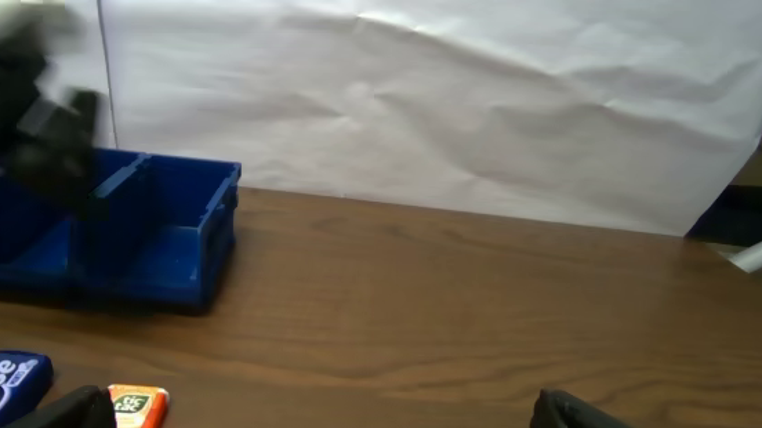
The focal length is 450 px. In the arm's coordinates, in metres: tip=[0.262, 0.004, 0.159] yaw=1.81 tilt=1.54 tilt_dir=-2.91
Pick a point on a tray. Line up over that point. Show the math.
Tray: pixel (164, 221)
Spot straight below the gripper: below the image
Offset right in the image ≈ -0.166 m
Offset up in the image ≈ 0.362 m
Image right, in the arm's axes = (cos(yaw), sin(yaw)) = (cos(1.81), sin(1.81)) = (-0.237, 0.972)
Image up, in the arm's axes = (-sin(yaw), cos(yaw)) = (-0.972, -0.237)
Move = offset right * image right + offset up * image up = -0.166 * (-0.237, 0.972) + 0.362 * (-0.972, -0.237) = (-0.313, -0.247) m
New position = tip + move = (0.262, 0.004) + (-0.313, -0.247) = (-0.051, -0.243) m
Distance to move = sqrt((-0.313)^2 + (-0.247)^2) = 0.399 m
Lined up before the move (within 0.02 m)? 0.399 >= 0.02, so no
